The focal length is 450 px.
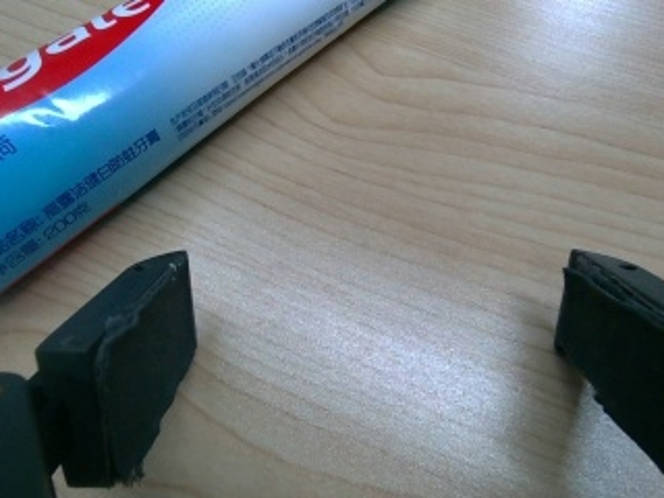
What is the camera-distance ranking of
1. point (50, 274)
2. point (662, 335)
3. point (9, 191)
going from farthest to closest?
point (50, 274) → point (9, 191) → point (662, 335)

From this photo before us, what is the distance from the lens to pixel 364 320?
0.349ft

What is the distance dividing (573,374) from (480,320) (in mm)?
23

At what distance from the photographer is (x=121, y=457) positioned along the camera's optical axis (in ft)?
0.207

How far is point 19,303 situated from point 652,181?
0.169m

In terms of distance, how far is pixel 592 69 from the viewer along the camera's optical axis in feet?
0.473

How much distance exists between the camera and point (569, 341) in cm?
8.7

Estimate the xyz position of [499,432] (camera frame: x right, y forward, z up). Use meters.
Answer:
(0.035, 0.094, -0.039)

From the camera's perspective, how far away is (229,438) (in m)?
0.095

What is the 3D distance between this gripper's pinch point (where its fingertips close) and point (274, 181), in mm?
38

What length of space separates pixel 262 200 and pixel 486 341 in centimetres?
6.7

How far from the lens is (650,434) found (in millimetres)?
65

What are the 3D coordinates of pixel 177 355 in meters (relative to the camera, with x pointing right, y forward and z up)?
(-0.028, 0.082, -0.019)

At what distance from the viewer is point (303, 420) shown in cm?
9.6

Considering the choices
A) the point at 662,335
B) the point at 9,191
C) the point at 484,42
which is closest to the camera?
the point at 662,335

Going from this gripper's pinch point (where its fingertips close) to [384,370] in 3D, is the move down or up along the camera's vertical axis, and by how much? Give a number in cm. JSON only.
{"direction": "down", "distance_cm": 2.1}

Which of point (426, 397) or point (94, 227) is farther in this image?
point (94, 227)

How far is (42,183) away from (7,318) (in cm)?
3.8

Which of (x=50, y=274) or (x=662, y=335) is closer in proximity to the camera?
(x=662, y=335)

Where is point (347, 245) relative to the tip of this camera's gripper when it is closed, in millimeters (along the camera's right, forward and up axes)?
(-6, 3, 7)

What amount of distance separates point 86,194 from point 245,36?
5.7 cm

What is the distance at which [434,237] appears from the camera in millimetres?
116

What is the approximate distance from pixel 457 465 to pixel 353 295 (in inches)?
1.68

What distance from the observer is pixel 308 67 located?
0.146 meters

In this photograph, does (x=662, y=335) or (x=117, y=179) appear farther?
(x=117, y=179)

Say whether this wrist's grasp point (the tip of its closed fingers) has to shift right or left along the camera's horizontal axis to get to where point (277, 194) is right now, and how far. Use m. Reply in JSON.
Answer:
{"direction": "left", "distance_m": 0.025}

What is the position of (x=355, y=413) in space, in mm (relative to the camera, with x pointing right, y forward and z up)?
(5, 97, -35)
